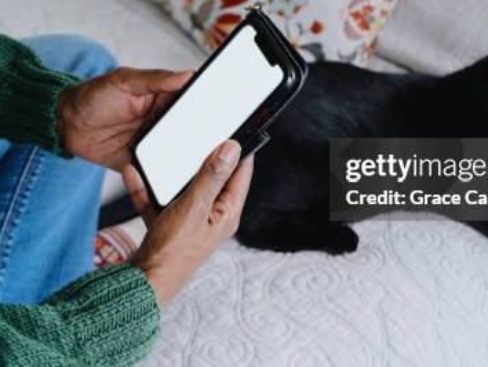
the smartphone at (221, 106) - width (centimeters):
7
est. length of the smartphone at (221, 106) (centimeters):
15
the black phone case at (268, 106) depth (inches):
36
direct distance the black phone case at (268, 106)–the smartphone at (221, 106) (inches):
2
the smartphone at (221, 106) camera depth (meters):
0.96
